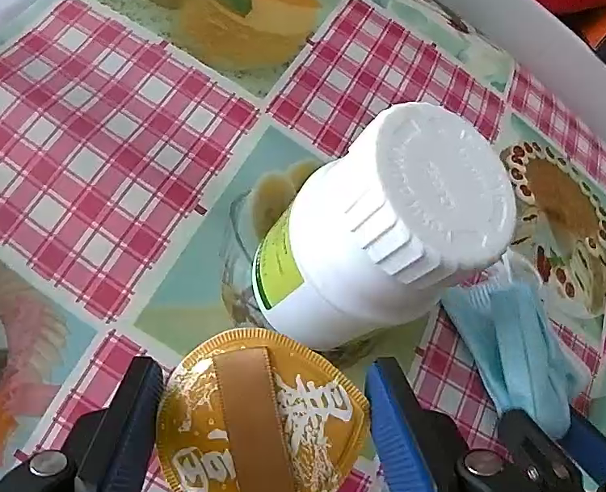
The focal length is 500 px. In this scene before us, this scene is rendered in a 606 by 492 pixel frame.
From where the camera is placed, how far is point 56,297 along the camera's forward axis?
0.565 feet

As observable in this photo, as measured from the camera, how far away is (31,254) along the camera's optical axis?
0.173 m

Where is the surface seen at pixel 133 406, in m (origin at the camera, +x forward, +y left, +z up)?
(0.092, 0.033, -0.032)

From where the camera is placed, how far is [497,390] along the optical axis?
0.213 meters

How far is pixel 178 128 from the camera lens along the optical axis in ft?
0.707

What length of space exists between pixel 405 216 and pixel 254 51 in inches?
6.62

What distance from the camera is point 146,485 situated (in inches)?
6.34

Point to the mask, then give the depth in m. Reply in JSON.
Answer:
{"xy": [511, 350], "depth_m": 0.218}

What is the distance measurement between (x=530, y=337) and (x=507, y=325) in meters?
0.016

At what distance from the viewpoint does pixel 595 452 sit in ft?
0.615

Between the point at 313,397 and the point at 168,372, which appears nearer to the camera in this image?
the point at 313,397

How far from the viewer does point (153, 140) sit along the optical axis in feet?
0.686

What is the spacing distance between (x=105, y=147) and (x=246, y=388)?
5.39 inches

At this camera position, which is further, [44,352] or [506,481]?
[44,352]

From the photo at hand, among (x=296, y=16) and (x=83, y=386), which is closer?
(x=83, y=386)

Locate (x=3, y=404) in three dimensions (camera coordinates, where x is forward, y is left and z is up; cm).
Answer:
(15.1, 10.8, -5.9)

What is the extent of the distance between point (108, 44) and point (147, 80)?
0.030 m

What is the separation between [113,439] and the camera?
0.081 m
